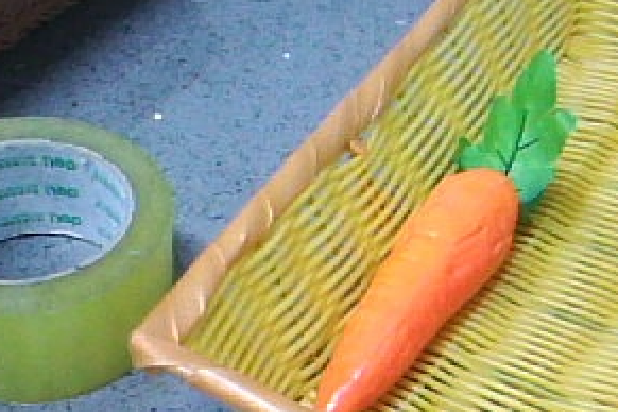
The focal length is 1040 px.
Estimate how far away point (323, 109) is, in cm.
51.9
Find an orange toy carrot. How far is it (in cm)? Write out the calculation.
Location: (453, 243)
Edges: (410, 214), (491, 273)
Apparent size = √((491 - 410)² + (273 - 214)²) = 100 px
Real size ≈ 3.8 cm
Depth = focal length · real size / apparent size = 1040 · 3.8 / 100 = 39.5 cm
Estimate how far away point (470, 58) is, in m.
0.468
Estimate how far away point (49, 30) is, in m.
0.551
